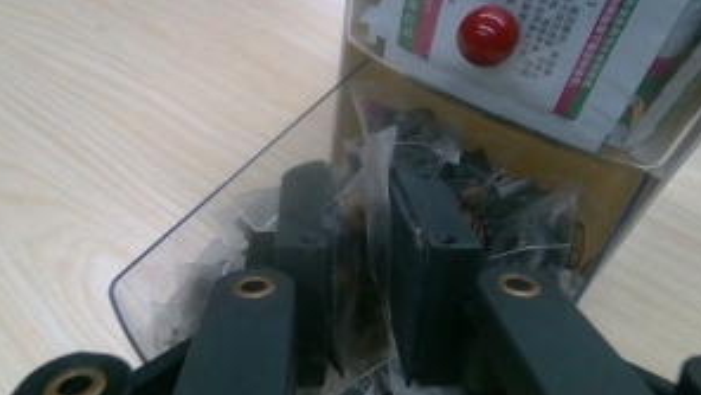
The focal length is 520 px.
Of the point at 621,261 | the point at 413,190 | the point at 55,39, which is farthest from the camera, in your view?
the point at 55,39

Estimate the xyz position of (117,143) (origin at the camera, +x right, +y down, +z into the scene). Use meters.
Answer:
(-0.140, -0.033, 0.296)

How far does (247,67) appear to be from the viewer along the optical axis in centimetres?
36.3

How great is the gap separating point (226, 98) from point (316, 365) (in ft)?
0.930

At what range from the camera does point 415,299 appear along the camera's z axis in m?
0.079

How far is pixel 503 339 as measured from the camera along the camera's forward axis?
0.064 meters

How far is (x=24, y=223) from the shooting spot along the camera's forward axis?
0.250 metres

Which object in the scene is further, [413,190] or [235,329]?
[413,190]

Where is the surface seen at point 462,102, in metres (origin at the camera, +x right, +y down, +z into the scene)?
(0.038, -0.033, 0.180)

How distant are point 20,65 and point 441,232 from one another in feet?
1.208

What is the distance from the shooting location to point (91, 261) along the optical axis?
0.240 meters

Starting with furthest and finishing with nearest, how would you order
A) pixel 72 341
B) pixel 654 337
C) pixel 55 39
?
pixel 55 39, pixel 654 337, pixel 72 341

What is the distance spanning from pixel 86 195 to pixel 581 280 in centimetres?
24.1

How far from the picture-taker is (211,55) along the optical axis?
1.209 feet

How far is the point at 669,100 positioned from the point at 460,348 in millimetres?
123

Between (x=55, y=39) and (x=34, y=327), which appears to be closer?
(x=34, y=327)

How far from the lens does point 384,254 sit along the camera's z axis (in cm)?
9.3

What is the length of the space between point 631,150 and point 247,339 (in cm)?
15.3

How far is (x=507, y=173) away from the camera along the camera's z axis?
0.732 ft

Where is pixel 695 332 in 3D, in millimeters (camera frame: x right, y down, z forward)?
(161, 63, 258)

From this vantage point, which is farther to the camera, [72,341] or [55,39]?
[55,39]

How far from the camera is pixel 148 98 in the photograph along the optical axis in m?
0.327

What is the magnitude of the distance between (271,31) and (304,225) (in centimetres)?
34.9
